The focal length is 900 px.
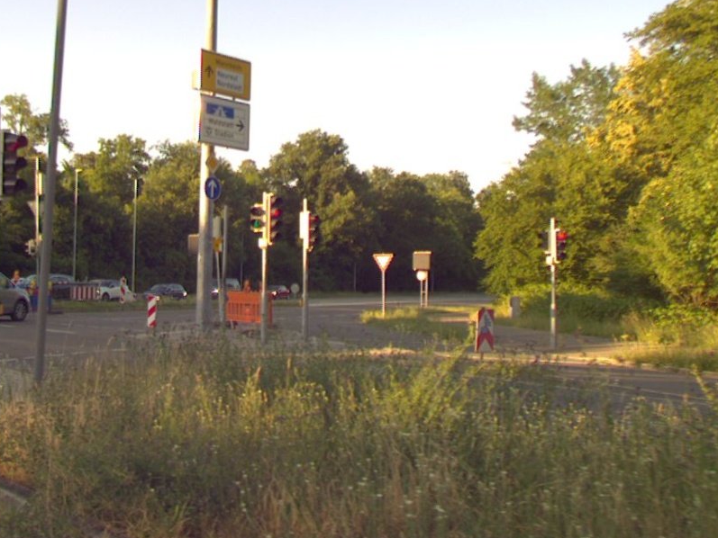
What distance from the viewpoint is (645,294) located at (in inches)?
1459

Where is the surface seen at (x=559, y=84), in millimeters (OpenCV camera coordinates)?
(13715, -12714, 66834)

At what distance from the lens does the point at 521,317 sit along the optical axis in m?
39.1

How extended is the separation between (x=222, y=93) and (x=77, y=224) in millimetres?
55682

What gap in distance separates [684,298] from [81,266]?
5141cm

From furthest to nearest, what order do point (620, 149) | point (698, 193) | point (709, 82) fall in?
point (620, 149), point (709, 82), point (698, 193)

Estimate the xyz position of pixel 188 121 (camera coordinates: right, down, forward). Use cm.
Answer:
(-411, -348, 2126)

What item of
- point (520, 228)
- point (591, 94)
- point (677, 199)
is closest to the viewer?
point (677, 199)

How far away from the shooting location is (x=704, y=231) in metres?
28.0

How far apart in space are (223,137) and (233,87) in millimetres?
1296

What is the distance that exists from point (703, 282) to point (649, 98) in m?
24.2

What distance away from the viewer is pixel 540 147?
63.0 metres

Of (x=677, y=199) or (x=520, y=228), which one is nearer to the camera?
(x=677, y=199)

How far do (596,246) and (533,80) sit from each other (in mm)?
24352

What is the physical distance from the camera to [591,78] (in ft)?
207

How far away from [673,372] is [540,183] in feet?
88.1

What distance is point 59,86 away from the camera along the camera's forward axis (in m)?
6.76

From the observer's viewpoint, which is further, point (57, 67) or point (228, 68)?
point (228, 68)

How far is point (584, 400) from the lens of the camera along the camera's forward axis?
7119 millimetres

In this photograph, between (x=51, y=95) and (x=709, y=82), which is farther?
(x=709, y=82)

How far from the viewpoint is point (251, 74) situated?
896 inches

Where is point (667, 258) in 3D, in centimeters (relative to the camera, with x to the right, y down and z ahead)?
(961, -34, 3129)

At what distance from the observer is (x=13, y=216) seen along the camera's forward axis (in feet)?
233
